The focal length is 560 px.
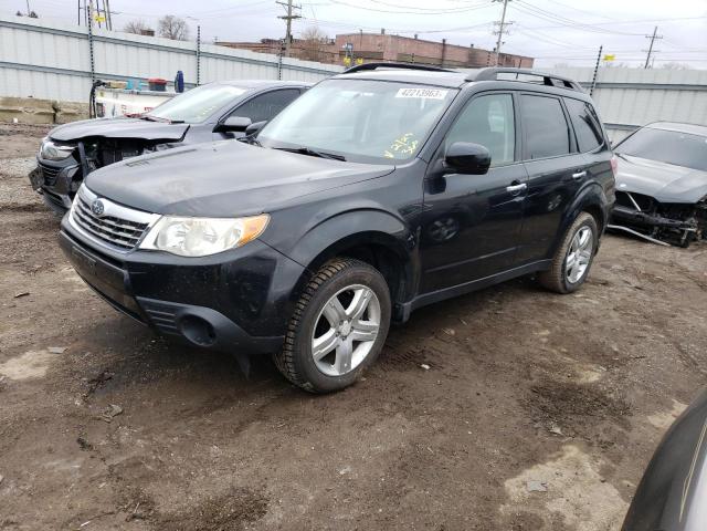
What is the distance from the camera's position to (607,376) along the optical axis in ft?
12.5

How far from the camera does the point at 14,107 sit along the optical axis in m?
15.1

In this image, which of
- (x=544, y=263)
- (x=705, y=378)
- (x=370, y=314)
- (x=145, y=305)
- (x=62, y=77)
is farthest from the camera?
(x=62, y=77)

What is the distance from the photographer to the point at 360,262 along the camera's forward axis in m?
3.15

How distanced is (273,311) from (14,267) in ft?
10.9

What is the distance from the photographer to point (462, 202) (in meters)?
3.62

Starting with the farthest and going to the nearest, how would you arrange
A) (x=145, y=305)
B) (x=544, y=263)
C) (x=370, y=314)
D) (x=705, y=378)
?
1. (x=544, y=263)
2. (x=705, y=378)
3. (x=370, y=314)
4. (x=145, y=305)

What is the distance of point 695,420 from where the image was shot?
173 cm

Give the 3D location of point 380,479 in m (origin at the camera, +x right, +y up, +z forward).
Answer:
(0.13, -0.99, 2.60)

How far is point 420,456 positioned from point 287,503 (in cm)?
72

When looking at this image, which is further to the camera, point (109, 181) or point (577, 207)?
point (577, 207)

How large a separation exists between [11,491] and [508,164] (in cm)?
350

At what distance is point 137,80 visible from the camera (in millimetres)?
17047

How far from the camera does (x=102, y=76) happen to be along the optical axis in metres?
16.8

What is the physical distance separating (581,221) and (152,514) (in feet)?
13.8

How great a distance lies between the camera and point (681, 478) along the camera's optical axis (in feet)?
4.97

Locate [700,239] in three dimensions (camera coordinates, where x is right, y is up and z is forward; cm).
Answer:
(504, 38, 816)

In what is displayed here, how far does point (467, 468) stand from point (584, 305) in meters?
2.92

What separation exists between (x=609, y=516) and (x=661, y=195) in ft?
20.2

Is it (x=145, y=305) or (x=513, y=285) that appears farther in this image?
(x=513, y=285)

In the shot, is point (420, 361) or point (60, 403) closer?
point (60, 403)

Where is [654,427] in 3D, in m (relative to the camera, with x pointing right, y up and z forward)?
(1.73, -0.93, 3.24)

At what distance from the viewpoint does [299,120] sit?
164 inches
